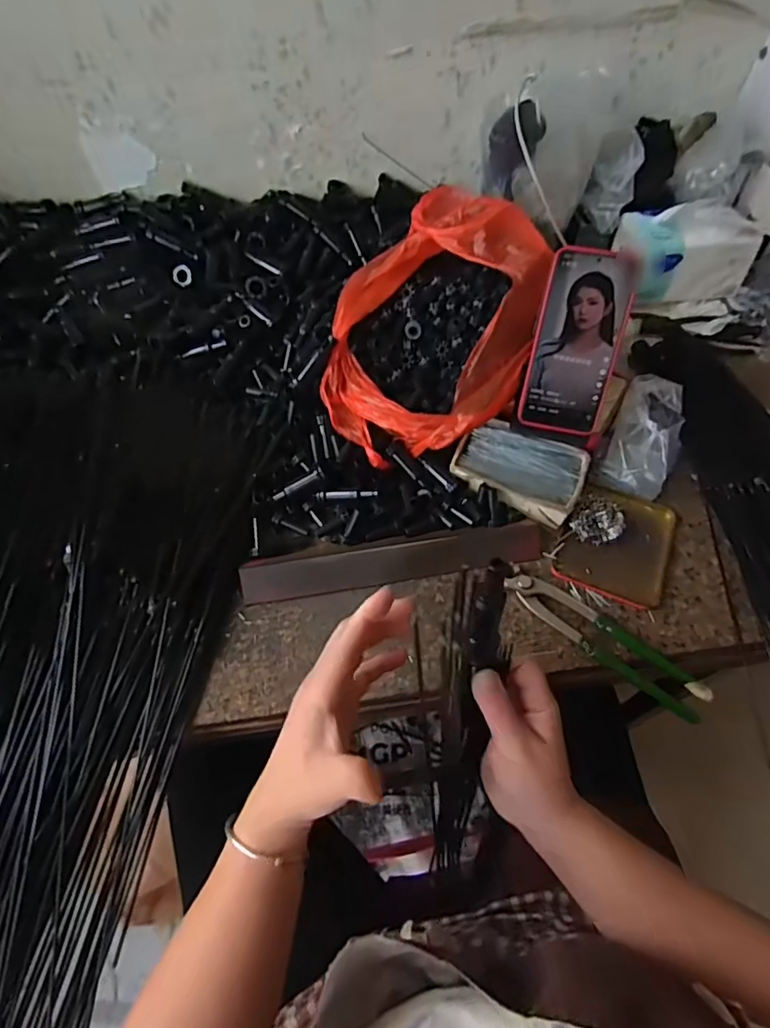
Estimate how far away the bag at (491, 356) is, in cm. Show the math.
Edge pixels: (451, 186), (381, 469)
Physical span across the view ≈ 31.0 cm
Apparent span = √((451 - 381)² + (469 - 186)²) = 292 px
Focal length ≈ 540 px
Depth = focal length × physical span / apparent span = 540 × 31.0 / 292 = 57.3 cm
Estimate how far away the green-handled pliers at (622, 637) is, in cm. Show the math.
Edge pixels: (506, 582), (698, 717)
Physical span across the view ≈ 20.9 cm
Apparent span = √((698 - 506)² + (717 - 582)²) = 235 px
Depth = focal length × physical span / apparent span = 540 × 20.9 / 235 = 48.0 cm
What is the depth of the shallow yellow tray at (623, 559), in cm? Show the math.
Edge pixels: (554, 559), (664, 590)
Physical span across the view ≈ 11.5 cm
Apparent span = √((664 - 554)² + (590 - 559)²) = 114 px
Depth = focal length × physical span / apparent span = 540 × 11.5 / 114 = 54.5 cm
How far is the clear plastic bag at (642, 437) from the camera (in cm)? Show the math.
Edge pixels: (671, 382), (621, 493)
Physical span across the view ≈ 12.8 cm
Apparent span = √((671 - 621)² + (493 - 382)²) = 122 px
Depth = focal length × physical span / apparent span = 540 × 12.8 / 122 = 56.7 cm
